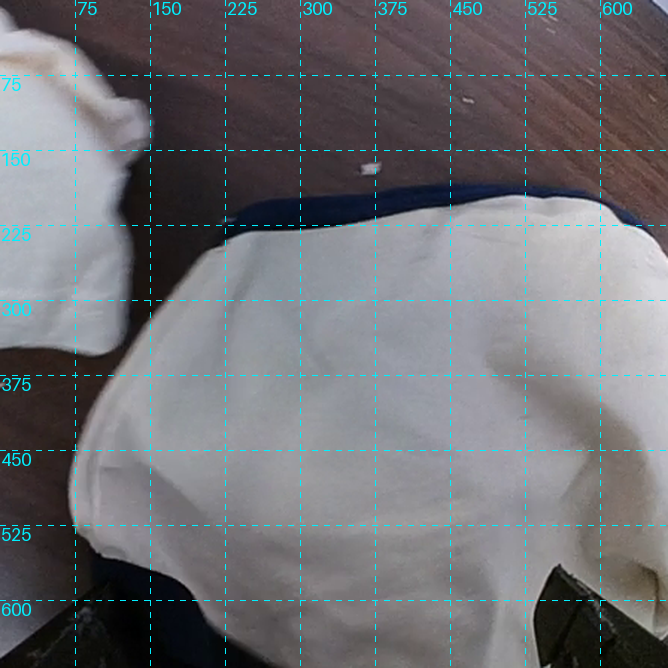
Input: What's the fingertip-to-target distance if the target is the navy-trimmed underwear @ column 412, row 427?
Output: approx 4.3 cm
